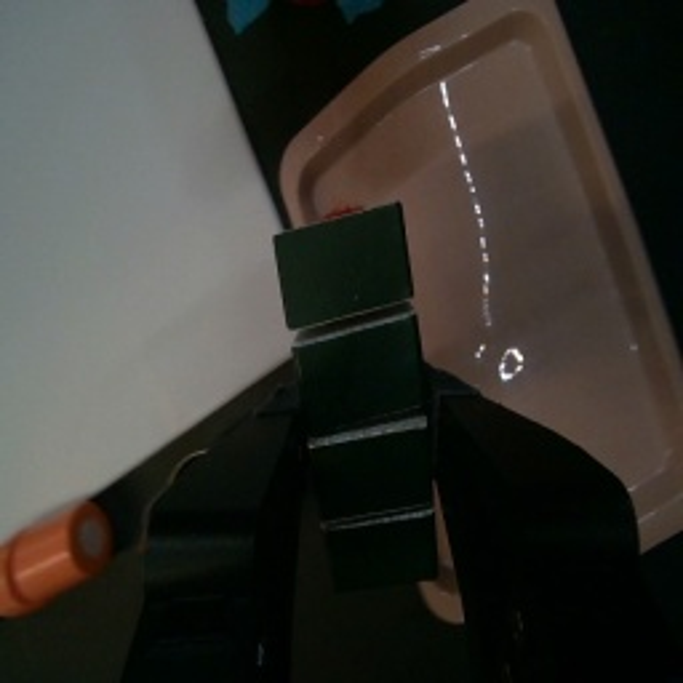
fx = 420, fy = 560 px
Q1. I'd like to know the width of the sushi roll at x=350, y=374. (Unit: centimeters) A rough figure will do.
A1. Roughly 3 cm.

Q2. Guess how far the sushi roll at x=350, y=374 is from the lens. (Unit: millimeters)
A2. Looks like 111 mm.

